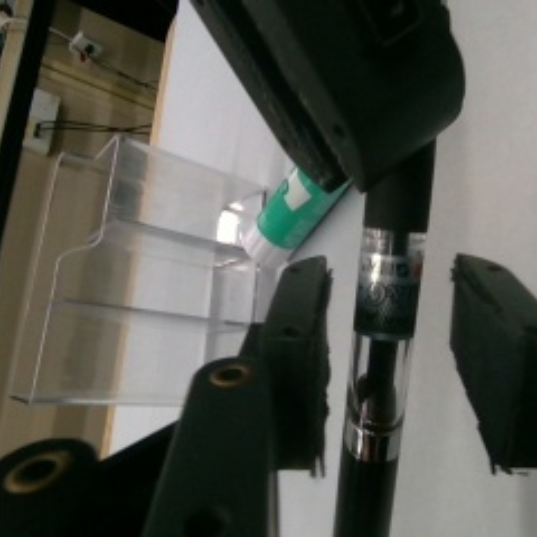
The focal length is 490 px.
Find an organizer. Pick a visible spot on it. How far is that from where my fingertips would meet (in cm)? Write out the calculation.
Where the fingertips would meet: pixel (382, 301), depth ≈ 11.4 cm
Organizer: pixel (146, 278), depth ≈ 23.1 cm
Ahead = object depth − fingertip depth = 23.1 − 11.4 = 11.7 cm
Right of the fingertips ≈ -10.2 cm
Down from the fingertips ≈ -0.3 cm
Total distance = √(ahead² + right² + down²) = √(11.7² + (-10.2)² + (-0.3)²) = 15.5 cm
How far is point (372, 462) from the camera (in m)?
0.093
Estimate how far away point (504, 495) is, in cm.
14.4
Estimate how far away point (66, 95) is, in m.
1.381
